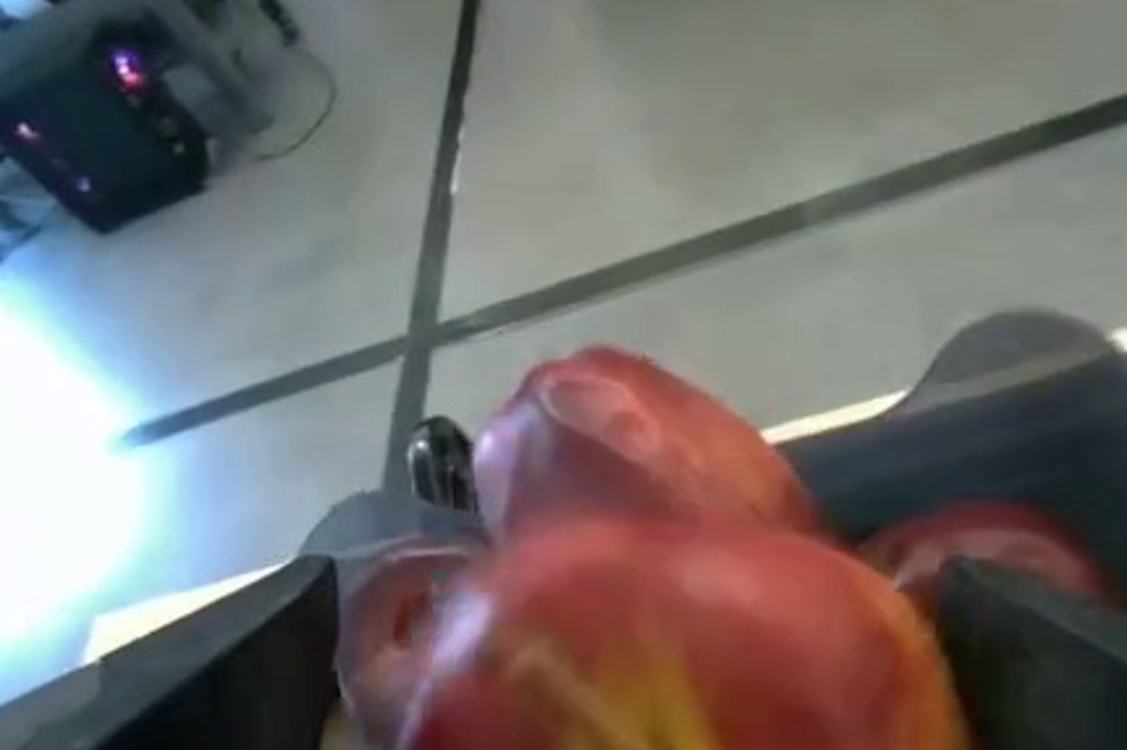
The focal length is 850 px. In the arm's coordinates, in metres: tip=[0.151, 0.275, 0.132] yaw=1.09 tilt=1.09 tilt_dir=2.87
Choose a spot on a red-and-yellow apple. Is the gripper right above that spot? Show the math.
Red-and-yellow apple: at (667, 711)
Spot straight below the gripper: (644, 592)
Error right in the picture ≈ 0.008 m
Error up in the picture ≈ -0.025 m
Picture right, in the arm's axes = (cos(yaw), sin(yaw)) = (cos(1.09), sin(1.09)) = (0.462, 0.887)
Picture up, in the arm's axes = (-sin(yaw), cos(yaw)) = (-0.887, 0.462)
Move = error right × picture right + error up × picture up = 0.008 × (0.462, 0.887) + (-0.025) × (-0.887, 0.462) = (0.026, -0.004) m
Goal = tip + move = (0.151, 0.275) + (0.026, -0.004) = (0.177, 0.271) m
Length of the move = √(0.026² + (-0.004)²) = 0.026 m
Lined up (within 0.02 m)? 0.026 ≥ 0.02, so no
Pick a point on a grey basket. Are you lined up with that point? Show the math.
Grey basket: at (1057, 394)
Spot straight below the gripper: (644, 592)
Error right in the picture ≈ 0.074 m
Error up in the picture ≈ 0.067 m
Picture right, in the arm's axes = (cos(yaw), sin(yaw)) = (cos(1.09), sin(1.09)) = (0.462, 0.887)
Picture up, in the arm's axes = (-sin(yaw), cos(yaw)) = (-0.887, 0.462)
Move = error right × picture right + error up × picture up = 0.074 × (0.462, 0.887) + 0.067 × (-0.887, 0.462) = (-0.025, 0.097) m
Goal = tip + move = (0.151, 0.275) + (-0.025, 0.097) = (0.126, 0.372) m
Length of the move = √((-0.025)² + 0.097²) = 0.100 m
Lined up (within 0.02 m)? 0.100 ≥ 0.02, so no
